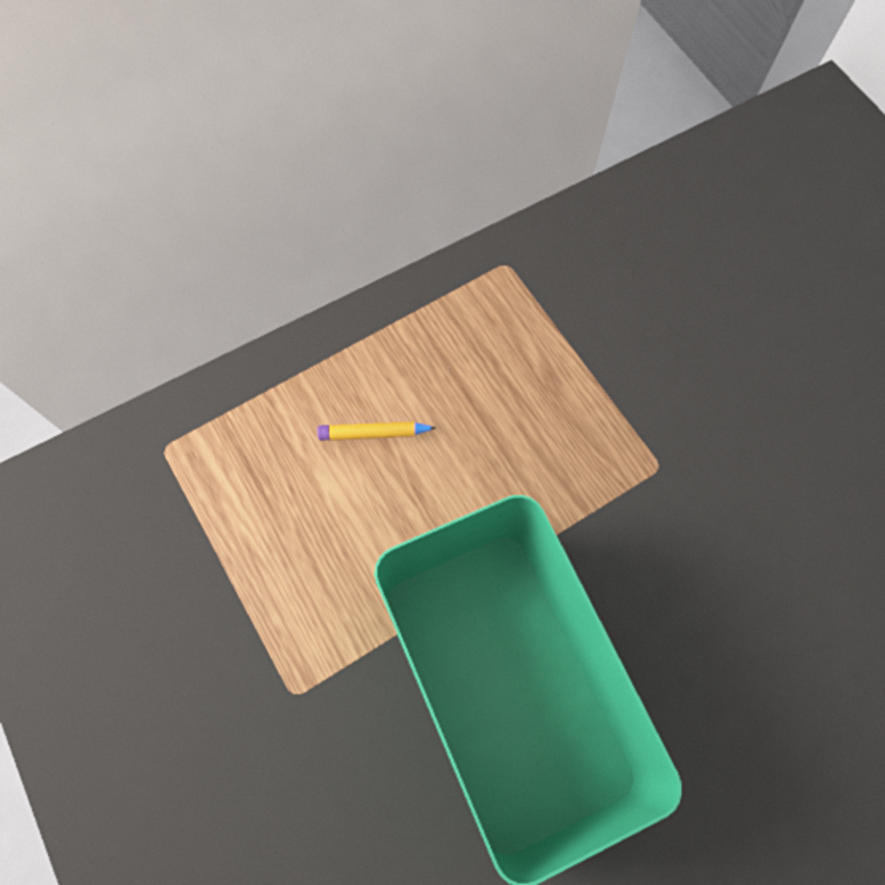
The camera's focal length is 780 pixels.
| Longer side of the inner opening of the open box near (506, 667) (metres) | 0.244 |
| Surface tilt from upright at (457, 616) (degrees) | 90 |
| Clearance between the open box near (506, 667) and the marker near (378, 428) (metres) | 0.122 |
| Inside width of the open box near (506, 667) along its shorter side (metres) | 0.136 |
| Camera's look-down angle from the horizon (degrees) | 69 |
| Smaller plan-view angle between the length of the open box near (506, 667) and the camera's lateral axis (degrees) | 66 |
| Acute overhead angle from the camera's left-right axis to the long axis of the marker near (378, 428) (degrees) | 3 |
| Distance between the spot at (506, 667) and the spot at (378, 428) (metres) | 0.253 |
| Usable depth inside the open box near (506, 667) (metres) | 0.134 |
